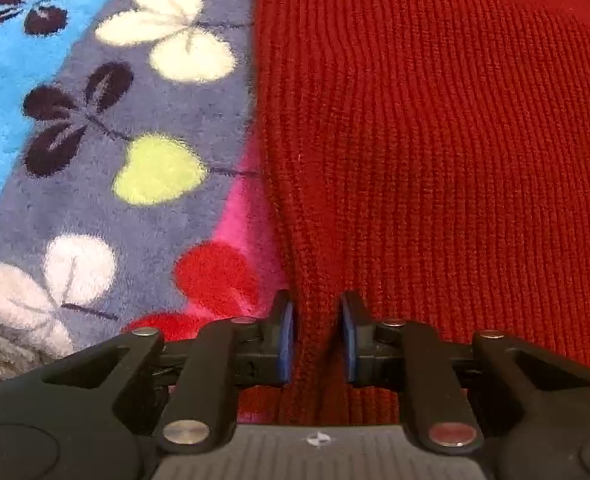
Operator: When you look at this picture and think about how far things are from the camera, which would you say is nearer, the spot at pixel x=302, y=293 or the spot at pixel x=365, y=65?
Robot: The spot at pixel x=302, y=293.
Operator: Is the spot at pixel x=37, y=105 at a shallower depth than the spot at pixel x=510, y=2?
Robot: Yes.
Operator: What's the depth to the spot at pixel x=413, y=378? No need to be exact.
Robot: 79 millimetres.
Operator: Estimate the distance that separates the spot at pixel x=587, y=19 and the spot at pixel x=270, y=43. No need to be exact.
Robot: 204 millimetres.
